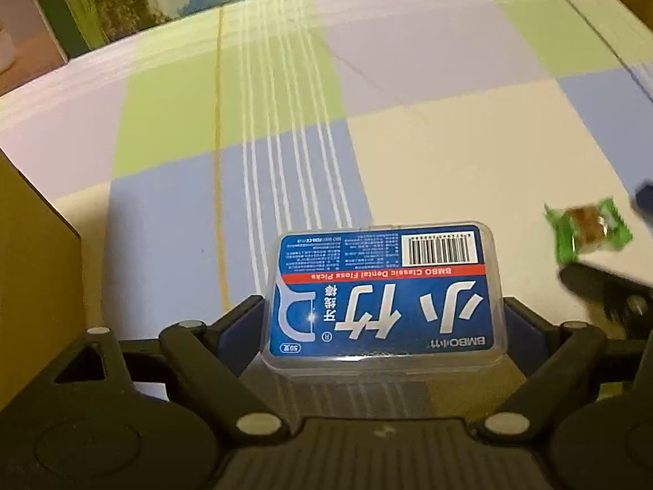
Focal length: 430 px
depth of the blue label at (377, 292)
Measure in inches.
5.3 inches
